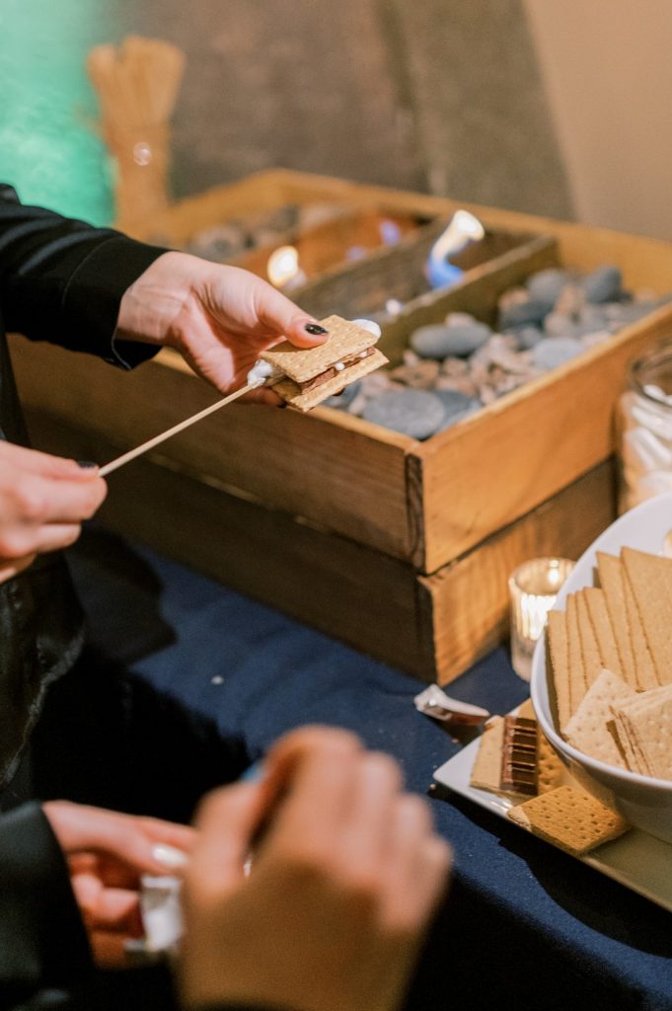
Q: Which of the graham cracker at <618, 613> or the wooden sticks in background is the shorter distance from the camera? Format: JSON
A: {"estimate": "graham cracker"}
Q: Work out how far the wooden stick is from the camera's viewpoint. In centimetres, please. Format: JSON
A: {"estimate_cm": 97.5}
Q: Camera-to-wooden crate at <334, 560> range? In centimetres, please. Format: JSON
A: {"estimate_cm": 124.2}
